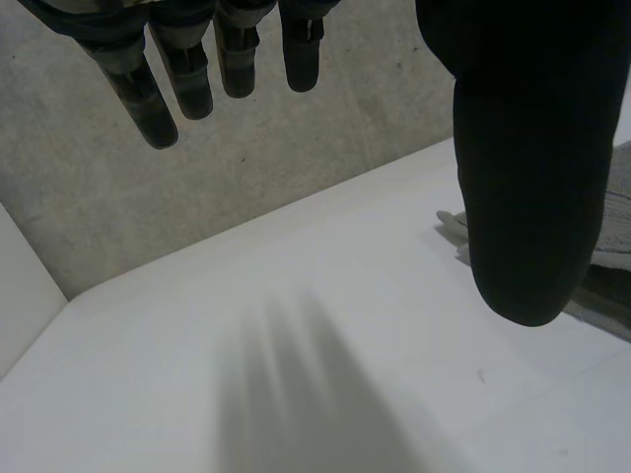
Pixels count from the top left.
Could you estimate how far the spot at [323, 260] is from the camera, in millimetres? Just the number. 418
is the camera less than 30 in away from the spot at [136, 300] Yes
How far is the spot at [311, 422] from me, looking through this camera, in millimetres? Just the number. 218
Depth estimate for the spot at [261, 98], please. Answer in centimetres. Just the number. 63.0
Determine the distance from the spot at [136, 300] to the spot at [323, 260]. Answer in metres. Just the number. 0.262
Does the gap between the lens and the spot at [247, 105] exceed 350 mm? Yes
